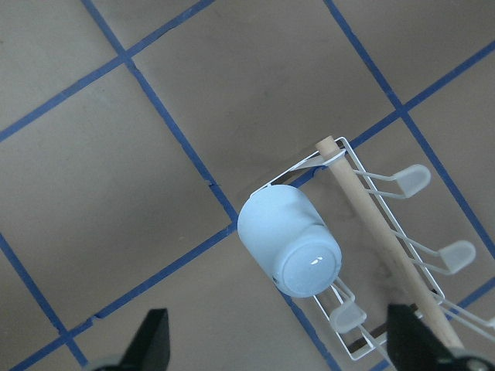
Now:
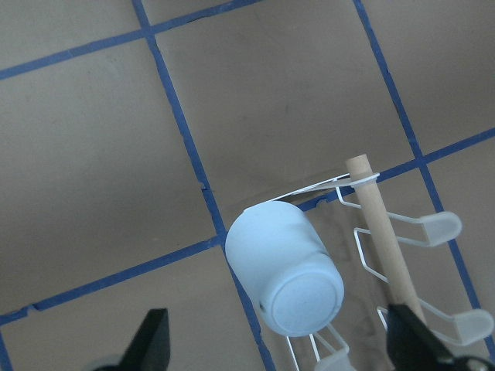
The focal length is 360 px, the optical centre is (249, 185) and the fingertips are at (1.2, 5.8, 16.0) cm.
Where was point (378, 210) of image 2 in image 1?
[351, 180]
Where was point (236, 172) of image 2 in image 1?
[235, 163]
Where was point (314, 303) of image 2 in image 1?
[317, 267]
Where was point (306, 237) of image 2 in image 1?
[300, 213]
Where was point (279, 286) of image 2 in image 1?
[284, 260]
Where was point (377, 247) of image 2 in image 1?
[358, 211]
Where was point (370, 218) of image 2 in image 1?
[346, 188]
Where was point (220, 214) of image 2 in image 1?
[230, 203]
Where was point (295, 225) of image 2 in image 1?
[291, 204]
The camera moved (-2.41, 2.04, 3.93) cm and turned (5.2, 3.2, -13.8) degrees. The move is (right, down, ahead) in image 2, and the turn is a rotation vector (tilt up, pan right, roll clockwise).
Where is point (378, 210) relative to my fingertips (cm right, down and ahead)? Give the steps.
Match in image 1: (351, 180)
Lens distortion: small
Corrected for the turn = (351, 180) rotated by (-5.2, -3.2, 13.8) degrees = (325, 234)
Disparity in x = 325 - 378 = -53 px
Pixels from centre = 325 - 249 = 76 px
Depth = (focal length * move right - pixels from centre * move ahead) / disparity = (360 * (-2.41) - 76 * 3.93) / (-53) = (-867.6 - 298.68) / (-53) = -1166.28 / (-53) = 22.0 cm
Right of the camera = (x - centre x) * depth / focal length = (378 - 249) * 22.0 / 360 = 7.9 cm
Down from the camera = (y - centre y) * depth / focal length = (210 - 185) * 22.0 / 360 = 1.5 cm
From the fingertips = (right, down, depth) - fingertips = (7.9, 1.5, 22.0) - (1.2, 5.8, 16.0) = (6.7, -4.3, 6.0) cm
Between the fingers? no
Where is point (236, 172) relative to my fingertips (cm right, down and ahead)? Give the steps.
Match in image 1: (235, 163)
Lens distortion: small
Corrected for the turn = (235, 163) rotated by (-5.2, -3.2, 13.8) degrees = (217, 190)
Disparity in x = 217 - 236 = -19 px
Pixels from centre = 217 - 249 = -32 px
Depth = (focal length * move right - pixels from centre * move ahead) / disparity = (360 * (-2.41) - (-32) * 3.93) / (-19) = (-867.6 - (-125.76)) / (-19) = -741.84 / (-19) = 39.0 cm
Right of the camera = (x - centre x) * depth / focal length = (236 - 249) * 39.0 / 360 = -1.4 cm
Down from the camera = (y - centre y) * depth / focal length = (172 - 185) * 39.0 / 360 = -1.4 cm
From the fingertips = (right, down, depth) - fingertips = (-1.4, -1.4, 39.0) - (1.2, 5.8, 16.0) = (-2.6, -7.2, 23.0) cm
Between the fingers? no
